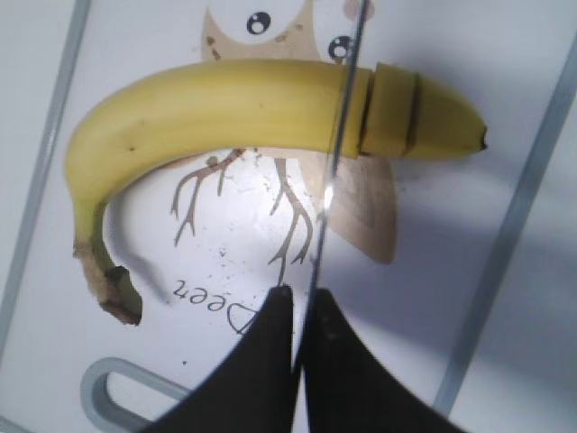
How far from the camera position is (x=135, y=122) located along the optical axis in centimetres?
17.8

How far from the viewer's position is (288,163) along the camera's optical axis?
19.9 cm

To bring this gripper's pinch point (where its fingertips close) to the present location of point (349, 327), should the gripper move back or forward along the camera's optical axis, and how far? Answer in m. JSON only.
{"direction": "back", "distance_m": 0.024}

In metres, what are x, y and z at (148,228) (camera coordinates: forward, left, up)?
(0.215, 0.069, -0.013)

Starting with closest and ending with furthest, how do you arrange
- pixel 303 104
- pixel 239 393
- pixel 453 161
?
pixel 239 393 → pixel 303 104 → pixel 453 161

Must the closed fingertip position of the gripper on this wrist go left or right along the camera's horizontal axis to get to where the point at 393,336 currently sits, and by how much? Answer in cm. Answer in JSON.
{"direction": "right", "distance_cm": 4.3}

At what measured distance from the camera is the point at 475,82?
0.18 meters

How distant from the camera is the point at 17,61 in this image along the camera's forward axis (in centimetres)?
22.8

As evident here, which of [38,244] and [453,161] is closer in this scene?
[453,161]

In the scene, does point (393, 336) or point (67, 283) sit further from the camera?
point (67, 283)

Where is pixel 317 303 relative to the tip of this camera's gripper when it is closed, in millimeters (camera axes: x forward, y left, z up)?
(-15, -4, 8)

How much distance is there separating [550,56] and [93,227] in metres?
0.20

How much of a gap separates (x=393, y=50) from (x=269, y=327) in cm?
13.9

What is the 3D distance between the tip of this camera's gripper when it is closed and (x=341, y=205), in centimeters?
8.5

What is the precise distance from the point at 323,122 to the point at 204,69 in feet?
0.17

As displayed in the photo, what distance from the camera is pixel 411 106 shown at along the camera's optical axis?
0.524ft

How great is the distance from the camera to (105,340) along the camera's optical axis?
22.4 cm

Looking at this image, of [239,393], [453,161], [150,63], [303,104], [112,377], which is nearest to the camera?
[239,393]

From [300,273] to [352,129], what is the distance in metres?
0.07

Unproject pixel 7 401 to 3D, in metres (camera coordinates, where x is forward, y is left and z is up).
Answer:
(0.239, 0.152, -0.107)

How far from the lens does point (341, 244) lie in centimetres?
19.7

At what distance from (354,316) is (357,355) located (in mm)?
119

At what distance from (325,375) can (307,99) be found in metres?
0.11

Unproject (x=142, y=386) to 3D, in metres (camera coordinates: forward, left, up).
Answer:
(0.226, 0.075, -0.093)

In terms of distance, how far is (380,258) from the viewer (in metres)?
0.20

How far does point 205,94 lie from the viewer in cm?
17.2
